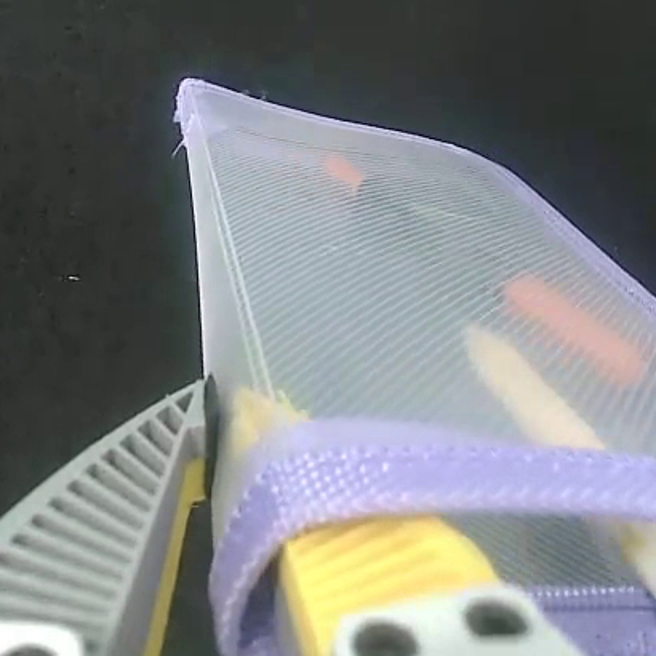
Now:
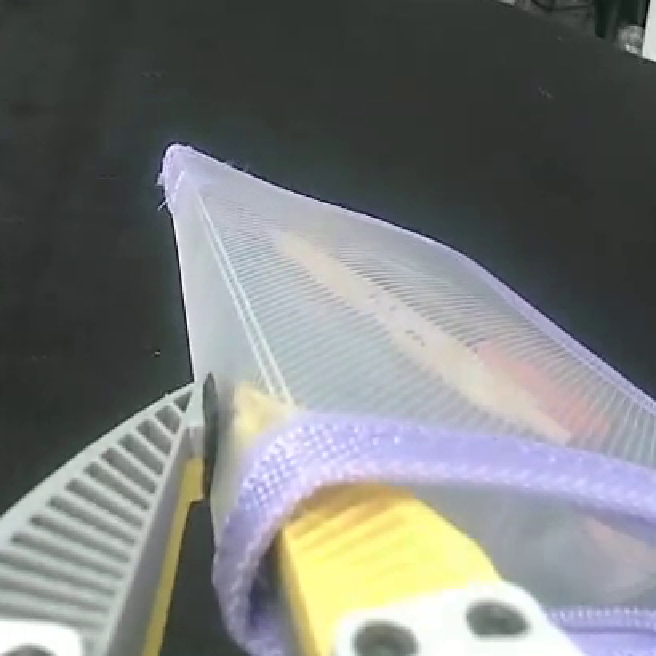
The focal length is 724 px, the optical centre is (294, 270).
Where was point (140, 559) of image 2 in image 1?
on the gripper
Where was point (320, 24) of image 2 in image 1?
out of view
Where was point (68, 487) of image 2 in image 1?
on the gripper
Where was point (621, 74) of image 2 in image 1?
out of view
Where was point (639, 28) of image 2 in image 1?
out of view
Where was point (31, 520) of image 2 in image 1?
on the gripper
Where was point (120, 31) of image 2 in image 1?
out of view
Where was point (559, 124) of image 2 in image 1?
out of view
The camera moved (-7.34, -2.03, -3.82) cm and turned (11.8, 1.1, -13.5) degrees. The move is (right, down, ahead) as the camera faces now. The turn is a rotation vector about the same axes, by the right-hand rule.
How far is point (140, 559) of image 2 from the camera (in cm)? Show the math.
Same point in image 1: it moves with the camera, so can't triangulate
Depth ≈ 9.0 cm
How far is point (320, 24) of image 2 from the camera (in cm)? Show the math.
Same point in image 1: out of view, so can't triangulate
Depth ≈ 33.7 cm
